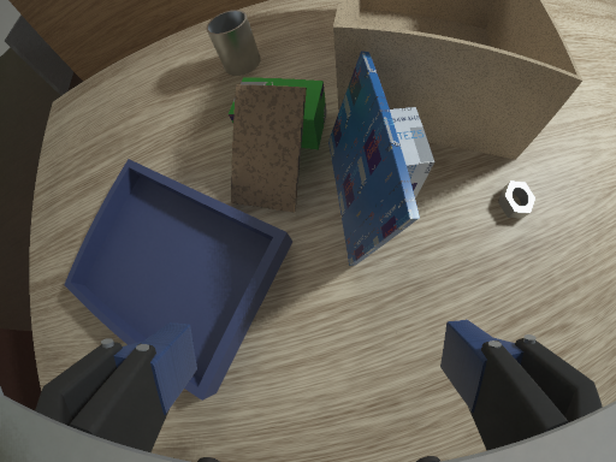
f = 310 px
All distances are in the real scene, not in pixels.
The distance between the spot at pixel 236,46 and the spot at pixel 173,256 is 24.1 centimetres.
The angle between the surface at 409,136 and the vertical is 90 deg.
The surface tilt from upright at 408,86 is 0 deg.
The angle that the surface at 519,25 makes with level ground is 90 deg.
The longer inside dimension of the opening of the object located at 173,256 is 18.6 centimetres.
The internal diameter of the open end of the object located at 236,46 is 4.4 centimetres.
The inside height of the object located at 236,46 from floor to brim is 6.5 centimetres.
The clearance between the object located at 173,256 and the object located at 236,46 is 15.8 centimetres.
